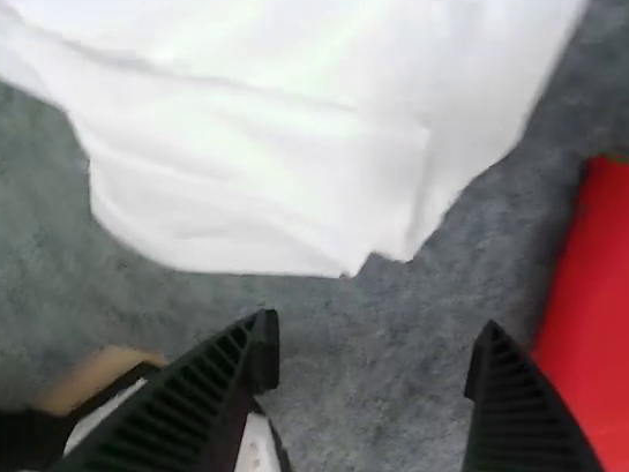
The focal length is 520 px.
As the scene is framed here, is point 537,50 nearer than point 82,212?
Yes

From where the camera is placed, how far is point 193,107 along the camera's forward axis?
0.18 m

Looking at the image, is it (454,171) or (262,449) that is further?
(262,449)

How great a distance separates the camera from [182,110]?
0.18m

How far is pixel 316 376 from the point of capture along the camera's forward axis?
0.815ft

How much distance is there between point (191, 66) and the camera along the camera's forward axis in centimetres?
18.3

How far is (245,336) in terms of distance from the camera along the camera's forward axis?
12.0cm

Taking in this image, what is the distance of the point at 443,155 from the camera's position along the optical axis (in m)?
0.19

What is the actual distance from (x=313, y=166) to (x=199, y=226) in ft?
0.18

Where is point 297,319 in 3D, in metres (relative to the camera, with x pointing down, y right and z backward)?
(0.038, -0.008, -0.235)

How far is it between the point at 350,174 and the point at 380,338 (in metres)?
0.09

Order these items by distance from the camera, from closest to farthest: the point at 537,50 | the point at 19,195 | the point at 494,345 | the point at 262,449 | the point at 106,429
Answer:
the point at 106,429
the point at 494,345
the point at 537,50
the point at 19,195
the point at 262,449

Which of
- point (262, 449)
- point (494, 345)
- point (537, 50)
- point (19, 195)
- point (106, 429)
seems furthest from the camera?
point (262, 449)

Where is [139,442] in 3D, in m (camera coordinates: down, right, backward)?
(0.034, -0.029, -0.086)

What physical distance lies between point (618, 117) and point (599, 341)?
85 millimetres

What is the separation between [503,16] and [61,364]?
0.785ft

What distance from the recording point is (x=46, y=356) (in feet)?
0.81

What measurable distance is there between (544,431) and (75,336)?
21.6 centimetres

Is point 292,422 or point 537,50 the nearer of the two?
point 537,50

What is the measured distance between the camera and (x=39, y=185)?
0.21 meters

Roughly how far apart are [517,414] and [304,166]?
0.388ft

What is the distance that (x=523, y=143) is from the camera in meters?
0.20

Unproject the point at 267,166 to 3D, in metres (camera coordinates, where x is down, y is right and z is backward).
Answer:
(-0.025, -0.017, -0.187)
